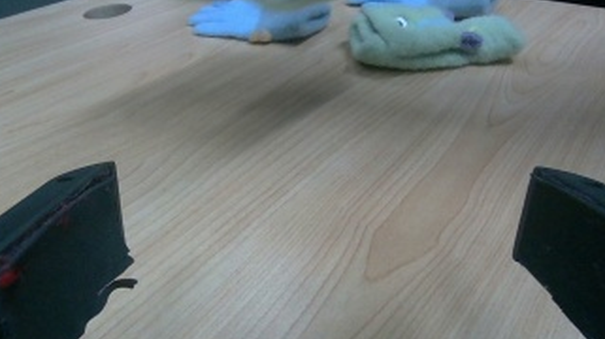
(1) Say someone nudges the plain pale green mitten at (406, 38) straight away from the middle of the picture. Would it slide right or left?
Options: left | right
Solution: right
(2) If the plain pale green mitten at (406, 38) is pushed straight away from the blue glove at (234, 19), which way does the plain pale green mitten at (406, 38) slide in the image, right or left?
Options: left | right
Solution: right
